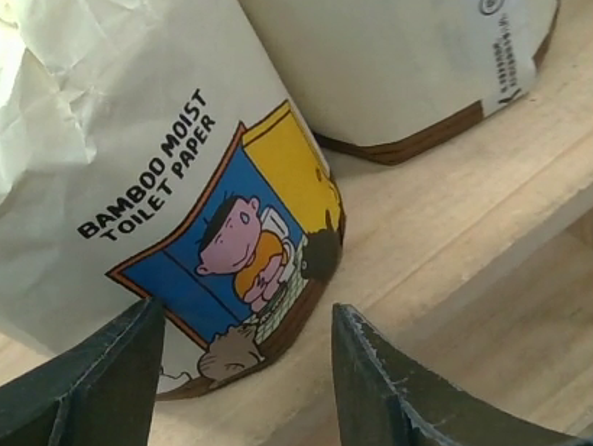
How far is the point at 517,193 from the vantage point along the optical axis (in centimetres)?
18.4

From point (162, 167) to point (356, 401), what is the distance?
6.9 cm

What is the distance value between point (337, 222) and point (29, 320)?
10.0 cm

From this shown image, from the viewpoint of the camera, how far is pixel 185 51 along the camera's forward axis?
0.134m

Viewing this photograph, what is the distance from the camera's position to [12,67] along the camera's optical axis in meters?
0.113

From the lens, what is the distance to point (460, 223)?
0.185 metres

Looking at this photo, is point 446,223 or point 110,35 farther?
point 446,223

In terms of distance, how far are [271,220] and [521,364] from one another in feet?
0.870

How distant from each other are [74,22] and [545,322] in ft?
1.133

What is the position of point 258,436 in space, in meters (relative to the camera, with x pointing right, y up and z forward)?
(-0.012, -0.065, 0.171)

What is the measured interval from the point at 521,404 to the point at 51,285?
1.013ft

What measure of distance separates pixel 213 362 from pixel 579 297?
29.1 centimetres

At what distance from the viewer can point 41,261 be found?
0.409 ft

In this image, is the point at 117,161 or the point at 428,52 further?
the point at 428,52

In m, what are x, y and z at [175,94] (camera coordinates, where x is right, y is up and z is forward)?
(-0.029, 0.031, 0.133)

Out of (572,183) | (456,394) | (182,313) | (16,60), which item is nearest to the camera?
(456,394)

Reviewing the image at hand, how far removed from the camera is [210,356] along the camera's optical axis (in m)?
0.166

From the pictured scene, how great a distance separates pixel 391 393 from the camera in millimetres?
87

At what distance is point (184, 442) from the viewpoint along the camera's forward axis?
0.180 m

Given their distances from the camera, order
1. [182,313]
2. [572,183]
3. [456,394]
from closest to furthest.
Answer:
[456,394] < [182,313] < [572,183]

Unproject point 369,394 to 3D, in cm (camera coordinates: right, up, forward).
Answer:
(1.2, -2.8, 9.3)

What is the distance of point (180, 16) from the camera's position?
132 millimetres

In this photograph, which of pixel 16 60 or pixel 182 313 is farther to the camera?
pixel 182 313
